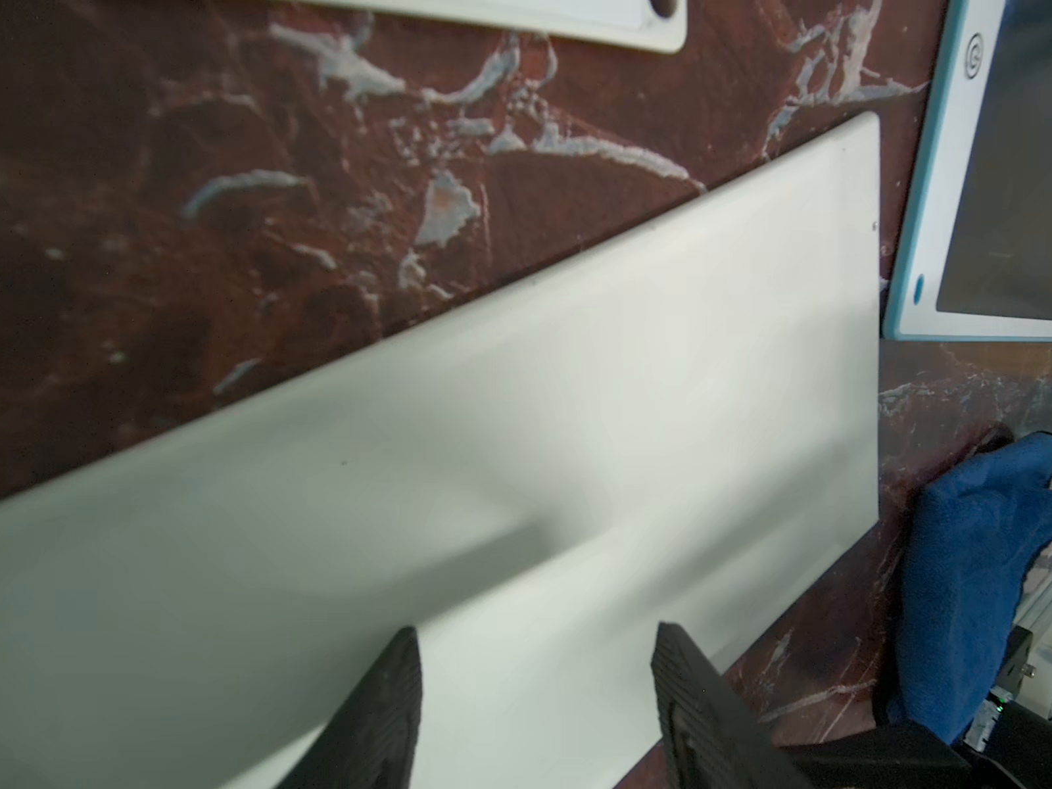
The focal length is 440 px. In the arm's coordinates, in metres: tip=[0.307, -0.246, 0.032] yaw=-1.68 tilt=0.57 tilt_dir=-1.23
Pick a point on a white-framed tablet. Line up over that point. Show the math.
White-framed tablet: at (1049, 75)
Going straight down, the gripper lands at: (506, 599)
Gap right in the picture ≈ 0.257 m
Gap up in the picture ≈ 0.152 m
Picture right, in the arm's axes = (cos(yaw), sin(yaw)) = (cos(-1.68), sin(-1.68)) = (-0.109, -0.994)
Picture up, in the arm's axes = (-sin(yaw), cos(yaw)) = (0.994, -0.109)
Move = gap right × picture right + gap up × picture up = 0.257 × (-0.109, -0.994) + 0.152 × (0.994, -0.109) = (0.123, -0.272) m
New position = tip + move = (0.307, -0.246) + (0.123, -0.272) = (0.430, -0.518) m
Length of the move = √(0.123² + (-0.272)²) = 0.299 m
Lined up already (within 0.02 m)? 0.299 ≥ 0.02, so no
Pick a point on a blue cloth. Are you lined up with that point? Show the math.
Blue cloth: at (988, 519)
Going straight down, the gripper lands at: (506, 599)
Gap right in the picture ≈ 0.257 m
Gap up in the picture ≈ -0.038 m (measured in the arm's xy plane; from this camera angle, the point appears above the landing spot)
Picture right, in the arm's axes = (cos(yaw), sin(yaw)) = (cos(-1.68), sin(-1.68)) = (-0.109, -0.994)
Picture up, in the arm's axes = (-sin(yaw), cos(yaw)) = (0.994, -0.109)
Move = gap right × picture right + gap up × picture up = 0.257 × (-0.109, -0.994) + (-0.038) × (0.994, -0.109) = (-0.066, -0.251) m
New position = tip + move = (0.307, -0.246) + (-0.066, -0.251) = (0.241, -0.497) m
Length of the move = √((-0.066)² + (-0.251)²) = 0.260 m
Lined up (within 0.02 m)? 0.260 ≥ 0.02, so no
